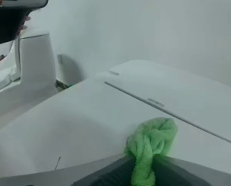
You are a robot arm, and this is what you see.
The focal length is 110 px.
Report the depth value at the green cloth located at (146, 146).
[a] 3.9in
[b] 8.2in
Answer:
[a] 3.9in
Which one's further back, point (94, 100) or the toilet lid located at (74, 123)?
[a] point (94, 100)
[b] the toilet lid located at (74, 123)
Answer:
[a] point (94, 100)
the camera and point (177, 114) more than 5.3in apart?
[a] No
[b] Yes
Answer:
[b] Yes
depth of point (80, 38)
[a] 19.4in
[b] 12.1in
[c] 31.0in
[d] 7.6in
Answer:
[c] 31.0in
Estimate depth: point (136, 9).
[a] 24.8in
[b] 17.1in
[c] 52.1in
[d] 35.9in
Answer:
[b] 17.1in
Can you tell how far point (185, 103) is from the camera?
[a] 4.1in
[b] 7.7in
Answer:
[b] 7.7in
quick check: point (53, 71) or point (103, 36) closer to cam?
[a] point (53, 71)
[b] point (103, 36)
Answer:
[b] point (103, 36)
